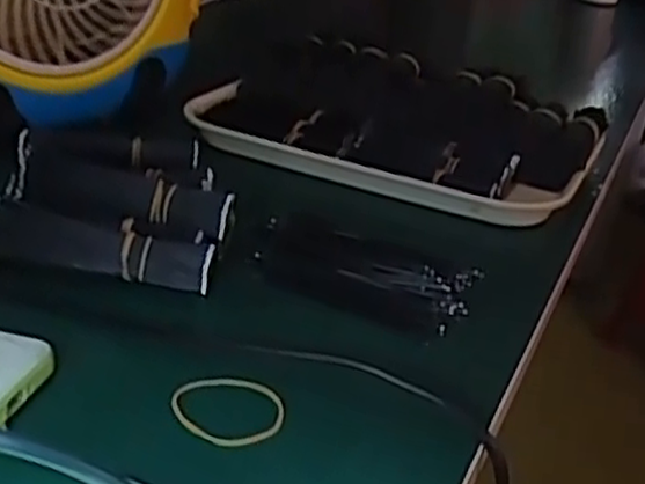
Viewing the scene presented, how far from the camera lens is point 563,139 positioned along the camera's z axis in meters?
0.648

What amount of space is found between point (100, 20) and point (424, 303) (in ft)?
1.099

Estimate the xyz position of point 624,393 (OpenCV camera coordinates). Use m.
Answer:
(0.653, 0.327, 1.818)

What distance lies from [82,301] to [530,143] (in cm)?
35.6

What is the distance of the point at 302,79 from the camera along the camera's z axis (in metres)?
0.712

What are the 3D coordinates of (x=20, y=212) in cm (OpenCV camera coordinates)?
(-15.5, -1.5, 46.0)

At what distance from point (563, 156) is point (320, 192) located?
0.183 meters

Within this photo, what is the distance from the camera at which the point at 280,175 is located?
641 millimetres

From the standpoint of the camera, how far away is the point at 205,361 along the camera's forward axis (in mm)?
403

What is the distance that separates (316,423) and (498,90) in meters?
0.386

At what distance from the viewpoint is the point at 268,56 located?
0.737m

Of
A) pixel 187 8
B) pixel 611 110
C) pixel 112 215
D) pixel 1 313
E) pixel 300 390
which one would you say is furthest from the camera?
pixel 611 110

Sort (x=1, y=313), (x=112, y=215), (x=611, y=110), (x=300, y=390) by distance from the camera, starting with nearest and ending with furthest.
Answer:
(x=300, y=390), (x=1, y=313), (x=112, y=215), (x=611, y=110)

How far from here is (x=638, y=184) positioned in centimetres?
240.8

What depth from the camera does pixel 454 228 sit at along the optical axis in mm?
595

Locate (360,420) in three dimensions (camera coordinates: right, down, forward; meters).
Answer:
(0.017, 0.079, 0.382)

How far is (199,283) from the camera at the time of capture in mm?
470

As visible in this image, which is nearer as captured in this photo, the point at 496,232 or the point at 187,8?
the point at 496,232

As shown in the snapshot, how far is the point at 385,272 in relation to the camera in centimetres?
48.3

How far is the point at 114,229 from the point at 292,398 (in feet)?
0.521

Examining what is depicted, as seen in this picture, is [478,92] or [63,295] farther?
[478,92]

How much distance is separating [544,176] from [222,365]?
0.327 metres

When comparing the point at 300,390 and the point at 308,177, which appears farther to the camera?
the point at 308,177
